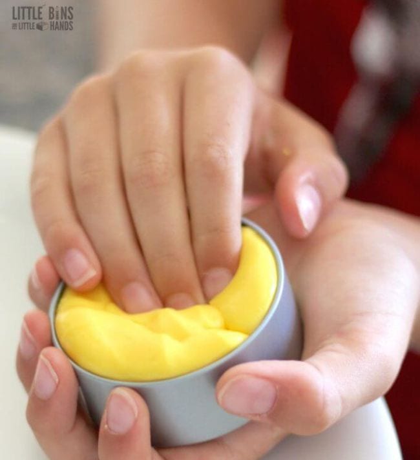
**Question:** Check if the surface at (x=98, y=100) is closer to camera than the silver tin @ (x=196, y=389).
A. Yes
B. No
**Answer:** B

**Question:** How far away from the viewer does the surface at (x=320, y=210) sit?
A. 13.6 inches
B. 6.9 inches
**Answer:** A

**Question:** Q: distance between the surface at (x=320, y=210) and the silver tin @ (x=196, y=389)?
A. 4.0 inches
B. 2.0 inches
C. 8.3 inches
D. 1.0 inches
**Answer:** A

